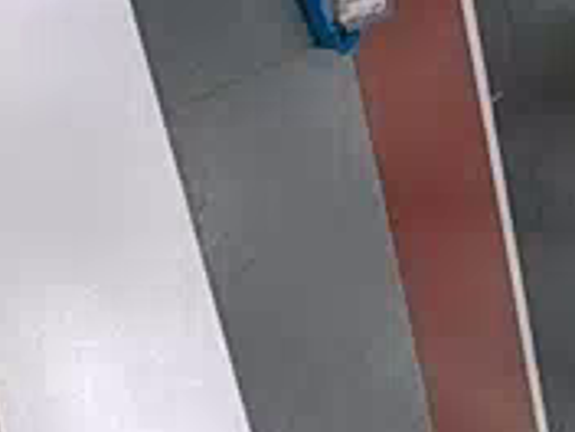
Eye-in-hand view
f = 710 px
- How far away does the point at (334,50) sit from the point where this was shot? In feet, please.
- about 6.1 ft
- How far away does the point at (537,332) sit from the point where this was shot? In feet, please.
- about 10.8 ft
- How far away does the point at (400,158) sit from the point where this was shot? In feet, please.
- about 7.5 ft
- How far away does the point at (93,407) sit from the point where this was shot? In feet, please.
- about 0.8 ft
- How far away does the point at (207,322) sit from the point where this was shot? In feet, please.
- about 1.0 ft
